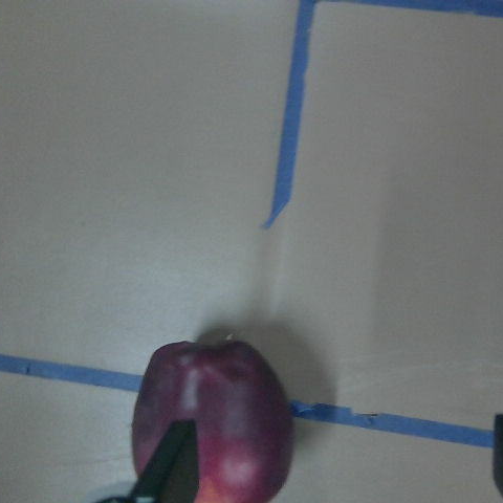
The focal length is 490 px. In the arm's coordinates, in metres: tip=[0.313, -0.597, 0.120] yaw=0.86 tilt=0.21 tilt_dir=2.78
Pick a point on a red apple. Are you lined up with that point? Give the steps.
Red apple: pixel (221, 385)
Spot straight below the gripper: (343, 371)
Error right in the picture ≈ -0.059 m
Error up in the picture ≈ 0.001 m
Picture right, in the arm's axes = (cos(yaw), sin(yaw)) = (cos(0.86), sin(0.86)) = (0.652, 0.758)
Picture up, in the arm's axes = (-sin(yaw), cos(yaw)) = (-0.758, 0.652)
Move = error right × picture right + error up × picture up = -0.059 × (0.652, 0.758) + 0.001 × (-0.758, 0.652) = (-0.039, -0.044) m
Goal = tip + move = (0.313, -0.597) + (-0.039, -0.044) = (0.274, -0.641) m
Length of the move = √((-0.039)² + (-0.044)²) = 0.059 m
Lined up (within 0.02 m)? 0.059 ≥ 0.02, so no
